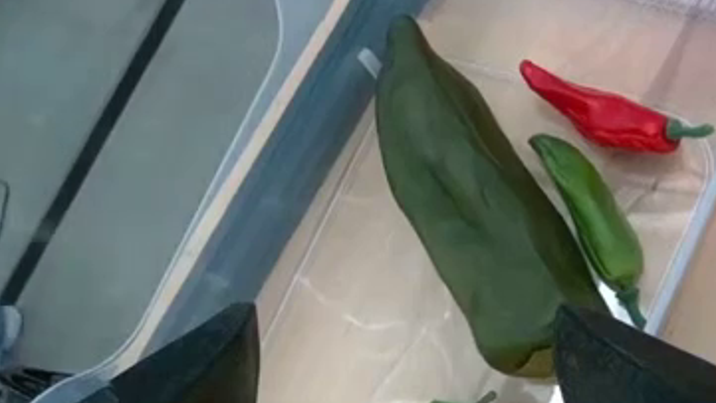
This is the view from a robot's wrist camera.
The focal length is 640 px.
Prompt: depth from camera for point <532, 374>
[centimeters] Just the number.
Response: 17.2

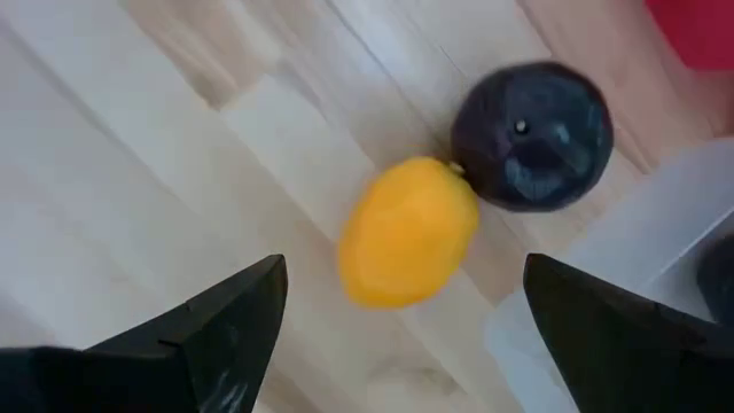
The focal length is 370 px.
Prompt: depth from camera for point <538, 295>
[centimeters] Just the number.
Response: 9.8

